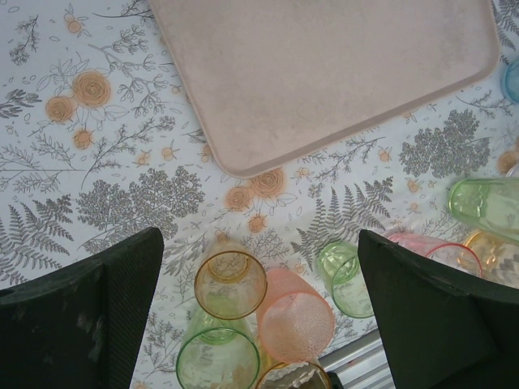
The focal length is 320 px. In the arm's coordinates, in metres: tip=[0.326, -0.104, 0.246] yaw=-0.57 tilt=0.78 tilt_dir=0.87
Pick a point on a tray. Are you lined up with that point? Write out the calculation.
Tray: at (285, 77)
Going straight down, the gripper lands at: (234, 191)
Offset right in the picture ≈ 0.060 m
Offset up in the picture ≈ 0.134 m
Picture right, in the arm's axes = (cos(yaw), sin(yaw)) = (cos(-0.57), sin(-0.57)) = (0.842, -0.540)
Picture up, in the arm's axes = (-sin(yaw), cos(yaw)) = (0.540, 0.842)
Move = offset right × picture right + offset up × picture up = 0.060 × (0.842, -0.540) + 0.134 × (0.540, 0.842) = (0.123, 0.080) m
New position = tip + move = (0.326, -0.104) + (0.123, 0.080) = (0.449, -0.024) m
Length of the move = √(0.123² + 0.080²) = 0.147 m
Lined up (within 0.02 m)? 0.147 ≥ 0.02, so no
